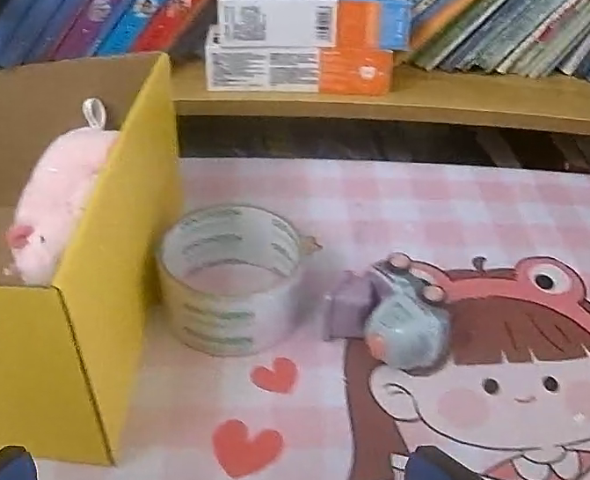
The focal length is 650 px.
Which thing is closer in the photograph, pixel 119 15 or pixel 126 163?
pixel 126 163

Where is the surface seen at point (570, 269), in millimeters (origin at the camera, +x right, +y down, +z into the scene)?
(189, 17, 422)

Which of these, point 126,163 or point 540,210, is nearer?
point 126,163

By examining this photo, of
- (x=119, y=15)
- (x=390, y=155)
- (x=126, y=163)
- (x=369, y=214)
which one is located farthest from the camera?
(x=390, y=155)

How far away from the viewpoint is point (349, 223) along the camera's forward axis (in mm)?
451

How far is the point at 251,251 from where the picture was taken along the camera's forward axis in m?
0.406

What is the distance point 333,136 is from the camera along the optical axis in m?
0.576

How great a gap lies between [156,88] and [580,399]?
0.296 metres

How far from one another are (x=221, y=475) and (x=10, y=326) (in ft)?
0.411

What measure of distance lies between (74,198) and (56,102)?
8.1cm

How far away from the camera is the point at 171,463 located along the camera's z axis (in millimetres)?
298

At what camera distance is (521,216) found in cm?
46.8

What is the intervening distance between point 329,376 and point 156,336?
10.0cm

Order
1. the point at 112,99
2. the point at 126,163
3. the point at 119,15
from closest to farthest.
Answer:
1. the point at 126,163
2. the point at 112,99
3. the point at 119,15

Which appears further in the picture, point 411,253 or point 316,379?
point 411,253

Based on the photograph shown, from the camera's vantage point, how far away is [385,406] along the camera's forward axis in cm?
33.1

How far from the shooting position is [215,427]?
31.6cm

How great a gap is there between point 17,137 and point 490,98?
372 mm

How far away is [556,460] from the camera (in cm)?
30.5

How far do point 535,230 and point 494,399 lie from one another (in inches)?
6.44

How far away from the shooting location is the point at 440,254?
429mm

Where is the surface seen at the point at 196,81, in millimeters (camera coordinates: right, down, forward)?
(-79, -131, 526)

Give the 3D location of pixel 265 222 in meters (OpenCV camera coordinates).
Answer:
(-0.018, -0.010, 0.388)
